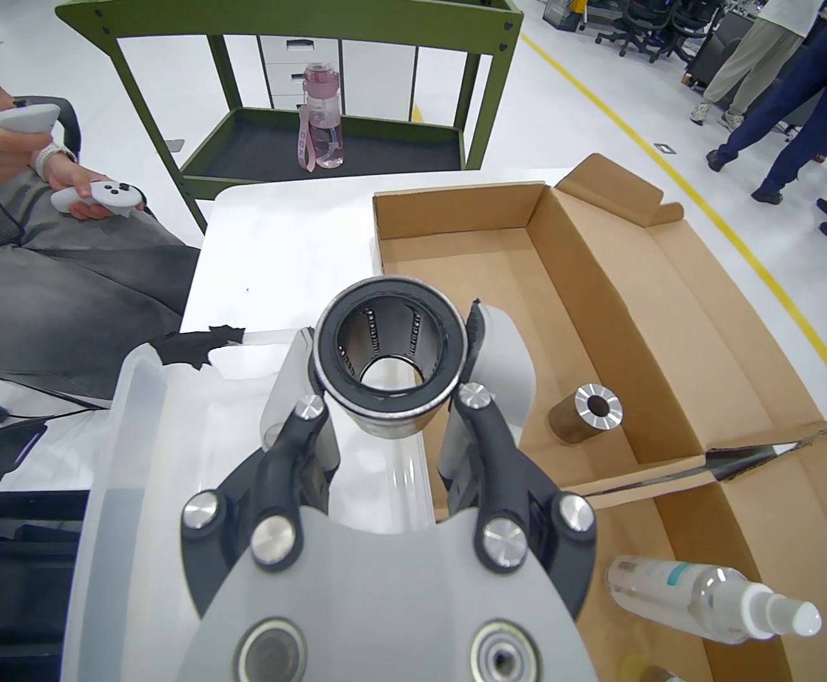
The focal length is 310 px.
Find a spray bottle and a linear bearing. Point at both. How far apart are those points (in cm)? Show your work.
Spray bottle: pixel (705, 597), depth ≈ 14.1 cm
Linear bearing: pixel (387, 417), depth ≈ 9.8 cm
Difference across the image ≈ 20.4 cm
Depth difference = 14.1 - 9.8 = 4.3 cm
Total distance = √(difference across the image² + depth difference²) = √(20.4² + 4.3²) = 20.8 cm
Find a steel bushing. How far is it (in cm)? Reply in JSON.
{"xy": [586, 414], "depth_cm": 23.7}
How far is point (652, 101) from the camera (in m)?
2.139
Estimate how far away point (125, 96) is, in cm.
177.9
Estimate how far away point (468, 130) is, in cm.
165.2
